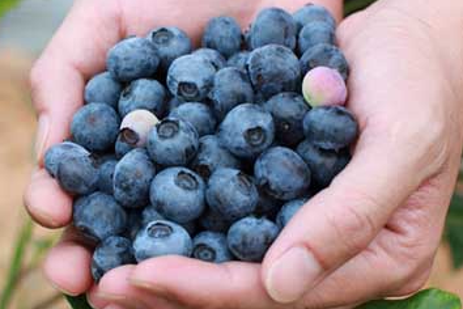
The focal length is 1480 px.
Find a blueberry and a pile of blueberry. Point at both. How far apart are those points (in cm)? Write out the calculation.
Blueberry: at (134, 178), depth ≈ 39.5 cm
Pile of blueberry: at (207, 138), depth ≈ 41.1 cm
Offset in the image plane ≈ 2.3 cm
Depth offset = 41.1 - 39.5 = 1.6 cm
Straight-line distance = sqrt(offset in the image plane^2 + depth offset^2) = sqrt(2.3^2 + 1.6^2) = 2.8 cm
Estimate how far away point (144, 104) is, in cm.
42.3
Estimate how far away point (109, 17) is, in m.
0.46
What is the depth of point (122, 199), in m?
0.40
